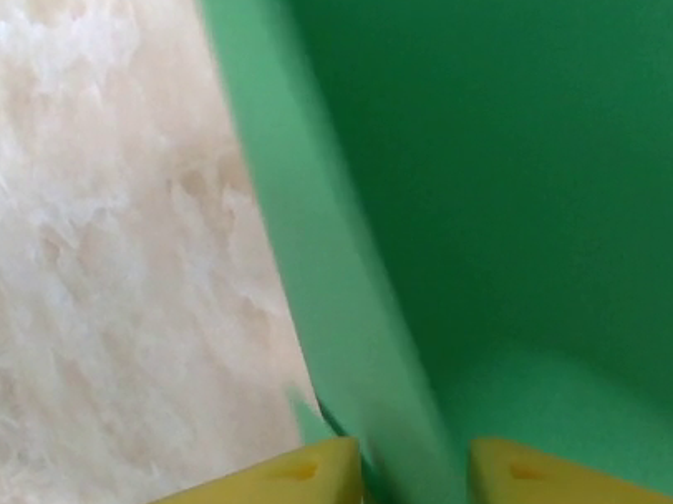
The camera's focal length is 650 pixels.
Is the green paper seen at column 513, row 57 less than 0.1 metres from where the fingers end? Yep
